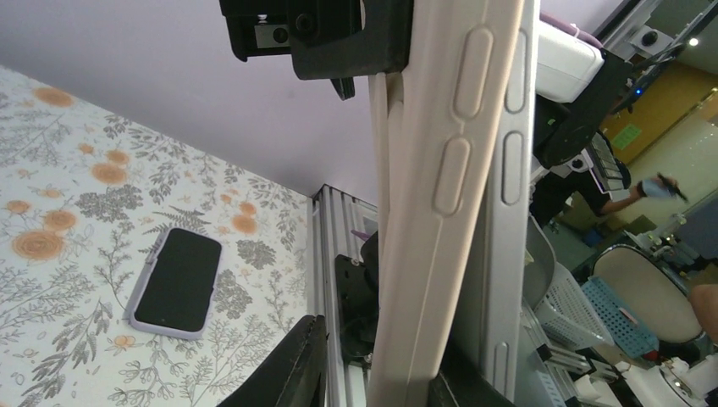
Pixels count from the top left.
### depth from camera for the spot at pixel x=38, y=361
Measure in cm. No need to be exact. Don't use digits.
Thirty-one centimetres.

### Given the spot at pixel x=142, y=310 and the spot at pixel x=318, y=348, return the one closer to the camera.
The spot at pixel x=318, y=348.

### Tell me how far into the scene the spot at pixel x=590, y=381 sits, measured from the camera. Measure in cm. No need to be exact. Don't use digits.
Eighty centimetres.

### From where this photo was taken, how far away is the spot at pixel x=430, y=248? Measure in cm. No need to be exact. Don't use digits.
Six centimetres.

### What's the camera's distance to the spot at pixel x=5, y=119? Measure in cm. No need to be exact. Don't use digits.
Forty-seven centimetres.

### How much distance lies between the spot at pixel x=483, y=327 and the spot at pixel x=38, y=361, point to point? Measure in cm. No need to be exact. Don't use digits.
Forty centimetres.

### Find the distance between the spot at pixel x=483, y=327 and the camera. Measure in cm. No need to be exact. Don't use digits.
Six centimetres.

